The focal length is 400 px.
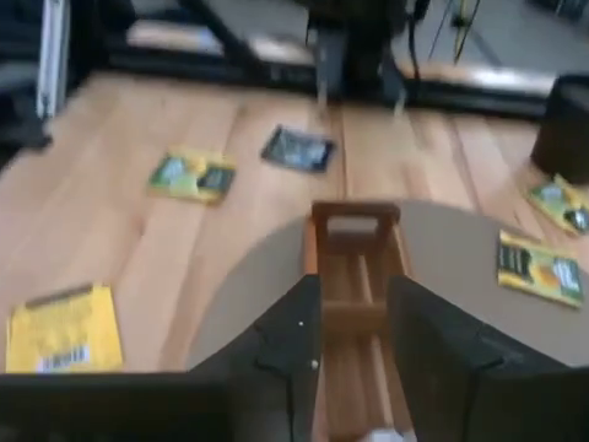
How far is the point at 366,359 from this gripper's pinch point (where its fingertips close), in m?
0.189

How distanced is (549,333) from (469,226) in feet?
0.405

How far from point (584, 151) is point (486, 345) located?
472mm

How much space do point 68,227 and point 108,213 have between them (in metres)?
0.034

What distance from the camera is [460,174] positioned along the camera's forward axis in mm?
458

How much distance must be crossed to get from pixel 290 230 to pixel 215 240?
6.8 centimetres

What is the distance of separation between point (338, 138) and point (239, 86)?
6.47 inches

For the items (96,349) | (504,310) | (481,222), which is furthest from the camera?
(481,222)

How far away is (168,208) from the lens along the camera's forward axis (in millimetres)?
380

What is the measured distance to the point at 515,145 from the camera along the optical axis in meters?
0.517

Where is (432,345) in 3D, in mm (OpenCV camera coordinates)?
(27, 24, 75)

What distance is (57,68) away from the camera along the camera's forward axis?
475mm

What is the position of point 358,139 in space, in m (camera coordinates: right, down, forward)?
(0.081, -0.101, 0.492)

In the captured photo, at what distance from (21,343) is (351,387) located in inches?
8.70

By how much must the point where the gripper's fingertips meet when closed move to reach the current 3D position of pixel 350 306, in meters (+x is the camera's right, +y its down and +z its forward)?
(0.019, 0.037, 0.152)

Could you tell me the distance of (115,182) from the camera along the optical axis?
40.1 centimetres

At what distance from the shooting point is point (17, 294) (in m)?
0.306

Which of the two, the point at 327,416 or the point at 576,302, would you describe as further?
the point at 576,302

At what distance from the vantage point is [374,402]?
25.6 cm

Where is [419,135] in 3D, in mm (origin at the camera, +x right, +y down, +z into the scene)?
(162, -111, 510)

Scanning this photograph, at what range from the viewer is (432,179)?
445 mm

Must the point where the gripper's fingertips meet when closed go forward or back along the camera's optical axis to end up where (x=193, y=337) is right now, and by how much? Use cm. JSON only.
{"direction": "forward", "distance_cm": 18.3}

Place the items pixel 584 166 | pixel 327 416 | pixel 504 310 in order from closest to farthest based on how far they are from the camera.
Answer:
pixel 327 416, pixel 504 310, pixel 584 166

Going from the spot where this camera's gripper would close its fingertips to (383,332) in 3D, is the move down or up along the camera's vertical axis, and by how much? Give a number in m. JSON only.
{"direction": "down", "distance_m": 0.062}

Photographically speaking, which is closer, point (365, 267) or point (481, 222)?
point (365, 267)

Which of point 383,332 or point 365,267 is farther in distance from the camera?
point 365,267

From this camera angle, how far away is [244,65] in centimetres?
53.7
